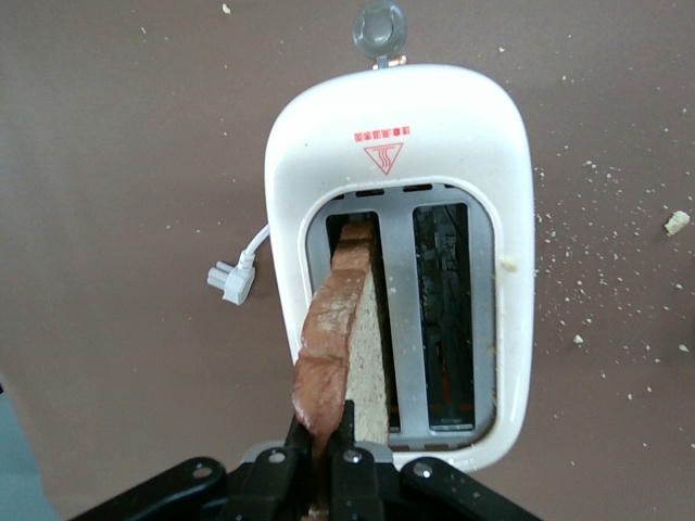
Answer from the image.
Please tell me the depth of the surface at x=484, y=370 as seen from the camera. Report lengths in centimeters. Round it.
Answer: about 22cm
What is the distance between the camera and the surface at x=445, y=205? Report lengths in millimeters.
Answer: about 202mm
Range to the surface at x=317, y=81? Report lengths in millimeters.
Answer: about 331mm
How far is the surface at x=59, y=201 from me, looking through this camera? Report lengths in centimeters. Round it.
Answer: about 39cm
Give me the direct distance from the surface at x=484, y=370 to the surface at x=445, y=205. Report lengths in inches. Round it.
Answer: about 4in
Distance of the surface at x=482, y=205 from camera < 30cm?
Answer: yes
